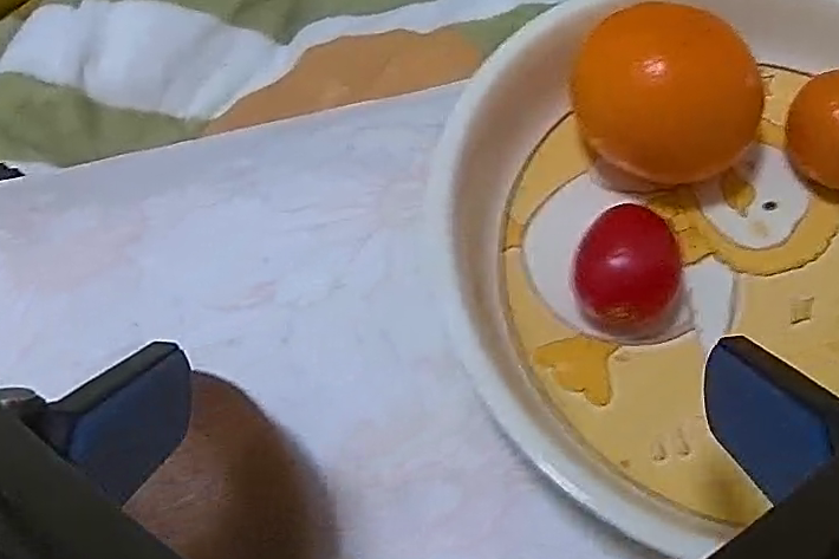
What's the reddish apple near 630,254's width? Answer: 29 millimeters
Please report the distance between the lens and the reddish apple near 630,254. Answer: 224 millimeters
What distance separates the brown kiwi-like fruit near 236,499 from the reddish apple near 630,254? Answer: 114 millimeters
